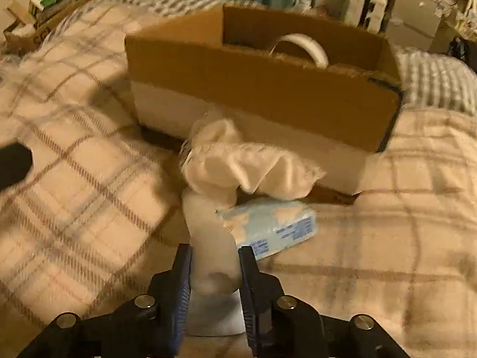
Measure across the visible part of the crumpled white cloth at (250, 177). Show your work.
Physical size: about 7.7 cm
Edge pixels: (191, 148), (294, 199)
Size in pixels = sqrt((294 - 191)^2 + (199 - 148)^2) = 115 px
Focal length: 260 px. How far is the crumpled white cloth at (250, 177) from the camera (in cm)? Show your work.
Depth = focal length * physical size / size in pixels = 260 * 7.7 / 115 = 17.4 cm
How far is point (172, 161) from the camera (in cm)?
22.8
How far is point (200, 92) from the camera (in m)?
0.18
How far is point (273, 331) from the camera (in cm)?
6.6
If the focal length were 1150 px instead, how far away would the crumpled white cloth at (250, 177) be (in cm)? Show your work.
Depth = focal length * physical size / size in pixels = 1150 * 7.7 / 115 = 77.0 cm
